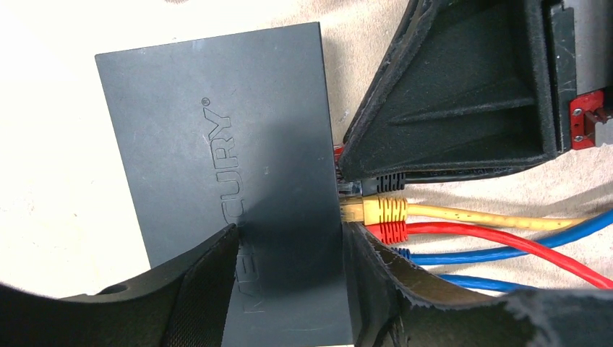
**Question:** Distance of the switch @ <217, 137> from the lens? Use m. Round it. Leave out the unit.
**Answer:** 0.14

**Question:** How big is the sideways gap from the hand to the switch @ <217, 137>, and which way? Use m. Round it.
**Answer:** 0.03 to the left

